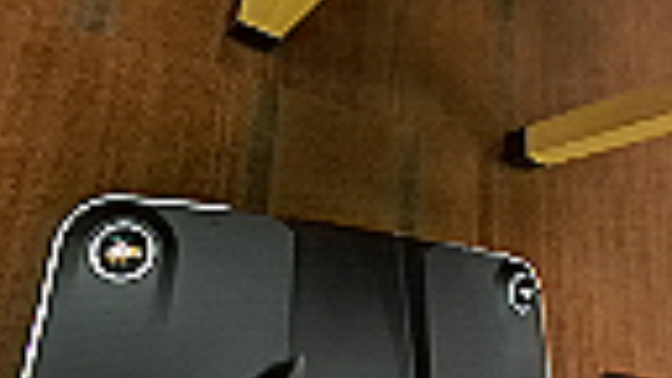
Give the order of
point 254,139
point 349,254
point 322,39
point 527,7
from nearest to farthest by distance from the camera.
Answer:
point 349,254
point 254,139
point 322,39
point 527,7

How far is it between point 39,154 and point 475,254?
0.63 m

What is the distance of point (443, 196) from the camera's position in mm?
1042

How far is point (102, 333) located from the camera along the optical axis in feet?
1.45

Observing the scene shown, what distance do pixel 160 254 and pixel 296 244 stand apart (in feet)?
0.54

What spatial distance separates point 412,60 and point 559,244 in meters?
0.61

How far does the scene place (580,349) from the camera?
1.18m

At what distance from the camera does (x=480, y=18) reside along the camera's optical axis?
1.19 m

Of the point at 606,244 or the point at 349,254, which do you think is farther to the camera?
the point at 606,244

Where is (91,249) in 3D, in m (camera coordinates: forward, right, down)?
(0.445, -0.217, 0.054)

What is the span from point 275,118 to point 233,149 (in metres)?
0.10

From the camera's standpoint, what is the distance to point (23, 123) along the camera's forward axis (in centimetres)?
70.2

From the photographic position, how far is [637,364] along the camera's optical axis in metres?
1.28

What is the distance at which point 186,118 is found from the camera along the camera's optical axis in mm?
804

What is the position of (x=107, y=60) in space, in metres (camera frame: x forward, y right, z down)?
(0.764, -0.352, -0.200)

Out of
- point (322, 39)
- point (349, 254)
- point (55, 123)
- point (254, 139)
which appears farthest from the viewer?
point (322, 39)

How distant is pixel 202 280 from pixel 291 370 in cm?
38.3

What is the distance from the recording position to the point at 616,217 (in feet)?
4.39

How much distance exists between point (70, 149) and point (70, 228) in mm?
326

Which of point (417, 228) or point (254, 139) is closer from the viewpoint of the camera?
point (254, 139)

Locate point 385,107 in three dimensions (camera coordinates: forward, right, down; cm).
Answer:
(100.8, 10.7, -17.4)

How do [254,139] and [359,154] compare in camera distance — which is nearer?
[254,139]

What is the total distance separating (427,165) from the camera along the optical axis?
1.04 metres
